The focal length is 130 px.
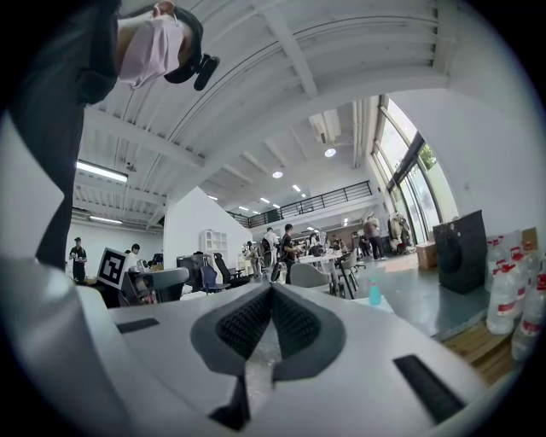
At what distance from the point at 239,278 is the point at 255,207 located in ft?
17.294

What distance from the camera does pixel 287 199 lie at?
7.254 metres

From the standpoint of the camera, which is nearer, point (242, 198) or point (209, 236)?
point (209, 236)

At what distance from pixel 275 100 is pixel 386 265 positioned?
185.23 inches

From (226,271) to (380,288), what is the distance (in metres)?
3.098

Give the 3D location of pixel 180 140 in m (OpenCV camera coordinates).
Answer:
(-1.397, -1.164, 1.503)

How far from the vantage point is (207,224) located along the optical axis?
13.560 feet

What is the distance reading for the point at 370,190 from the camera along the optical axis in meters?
5.553

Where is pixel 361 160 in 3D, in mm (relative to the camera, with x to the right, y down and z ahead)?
(4487, -2986, 5541)

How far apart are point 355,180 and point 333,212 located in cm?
211.2

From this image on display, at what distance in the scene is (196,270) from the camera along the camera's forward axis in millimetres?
2335

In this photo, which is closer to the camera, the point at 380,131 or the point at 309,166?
the point at 380,131

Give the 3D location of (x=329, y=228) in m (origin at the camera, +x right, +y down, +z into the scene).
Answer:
(3.122, 0.570, 6.846)

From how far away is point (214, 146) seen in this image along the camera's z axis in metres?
1.755

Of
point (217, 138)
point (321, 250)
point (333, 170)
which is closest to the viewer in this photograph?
point (217, 138)

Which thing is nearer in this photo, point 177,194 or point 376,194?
point 177,194

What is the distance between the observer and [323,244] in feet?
7.767

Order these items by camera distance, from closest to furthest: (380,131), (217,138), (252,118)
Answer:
(252,118)
(217,138)
(380,131)

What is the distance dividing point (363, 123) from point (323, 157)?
3.047 m

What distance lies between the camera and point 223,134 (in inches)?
62.60

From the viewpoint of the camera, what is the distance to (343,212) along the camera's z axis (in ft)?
19.900

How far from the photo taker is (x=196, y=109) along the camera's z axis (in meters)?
1.152

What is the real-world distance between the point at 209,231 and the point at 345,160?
24.327 feet
